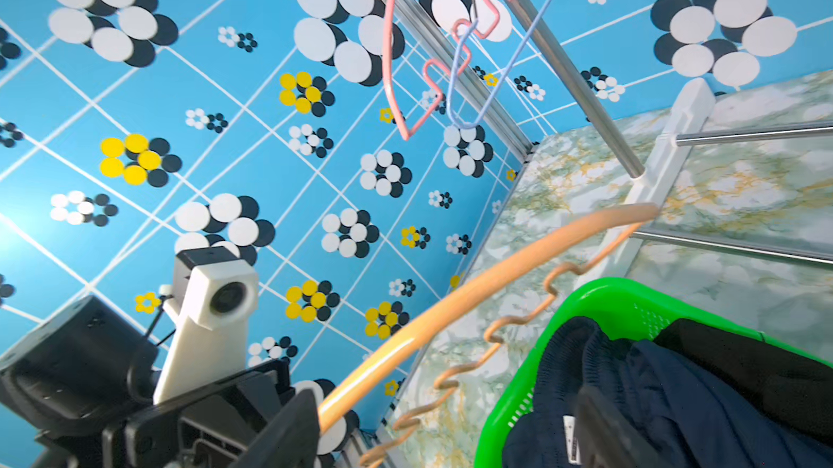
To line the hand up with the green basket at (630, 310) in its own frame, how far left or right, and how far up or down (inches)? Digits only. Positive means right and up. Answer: (8.2, -7.2)
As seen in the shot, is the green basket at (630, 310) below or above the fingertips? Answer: above
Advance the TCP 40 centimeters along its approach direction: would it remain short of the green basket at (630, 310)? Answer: no
